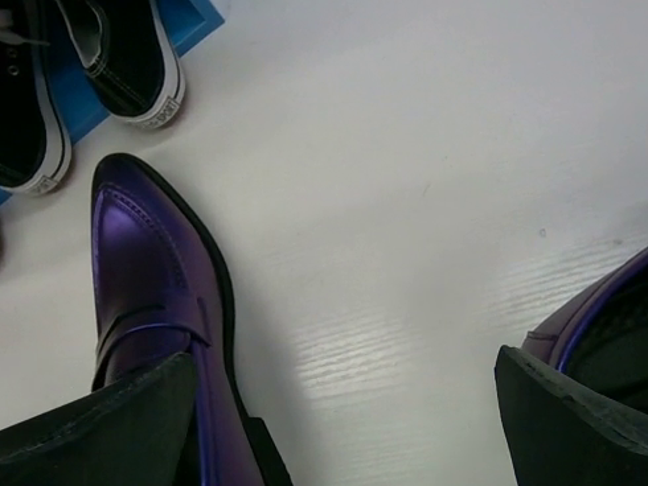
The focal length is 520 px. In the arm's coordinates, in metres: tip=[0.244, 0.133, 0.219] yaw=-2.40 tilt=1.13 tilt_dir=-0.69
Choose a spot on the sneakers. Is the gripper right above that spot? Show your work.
Sneakers: pixel (16, 95)
Going straight down, the gripper lands at: (442, 395)
Gap right in the picture ≈ -0.309 m
Gap up in the picture ≈ 0.233 m
Picture right, in the arm's axes = (cos(yaw), sin(yaw)) = (cos(-2.40), sin(-2.40)) = (-0.737, -0.675)
Picture up, in the arm's axes = (-sin(yaw), cos(yaw)) = (0.675, -0.737)
Move = gap right × picture right + gap up × picture up = -0.309 × (-0.737, -0.675) + 0.233 × (0.675, -0.737) = (0.385, 0.037) m
Goal = tip + move = (0.244, 0.133) + (0.385, 0.037) = (0.629, 0.170) m
Length of the move = √(0.385² + 0.037²) = 0.387 m
Lined up (within 0.02 m)? 0.387 ≥ 0.02, so no
